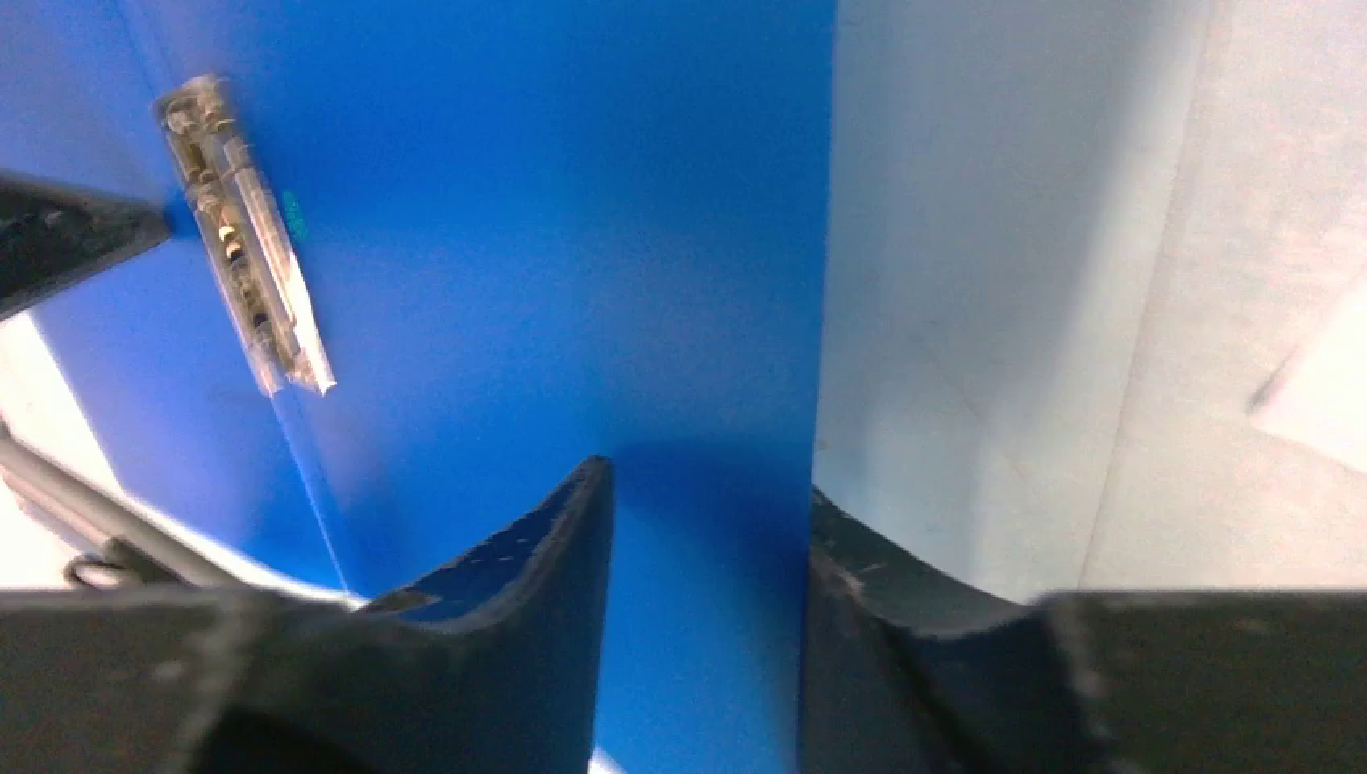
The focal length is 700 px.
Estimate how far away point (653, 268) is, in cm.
13.6
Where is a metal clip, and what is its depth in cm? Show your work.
Location: (229, 197)
Edge pixels: (187, 83), (298, 384)
Apparent span = √((298 - 187)² + (384 - 83)²) = 321 px
True span ≈ 9.5 cm
Distance = focal length · true span / apparent span = 700 · 9.5 / 321 = 20.7 cm
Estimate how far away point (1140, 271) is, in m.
0.104
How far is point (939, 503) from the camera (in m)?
0.138
